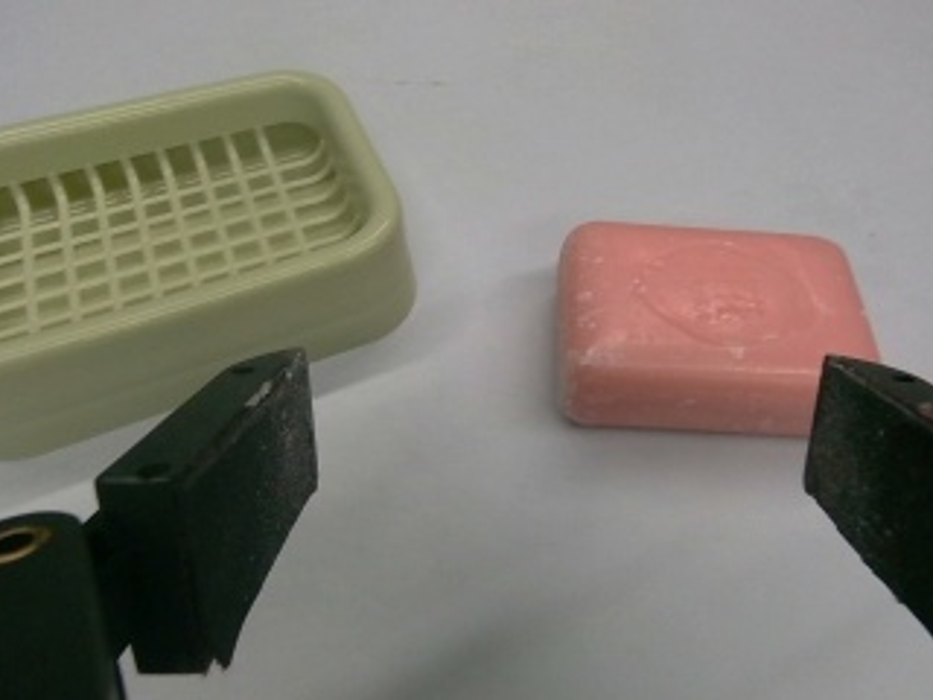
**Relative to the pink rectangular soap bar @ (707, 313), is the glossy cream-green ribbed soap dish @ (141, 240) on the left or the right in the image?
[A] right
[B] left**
[B] left

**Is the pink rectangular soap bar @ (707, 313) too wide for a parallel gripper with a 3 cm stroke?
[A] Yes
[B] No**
[A] Yes

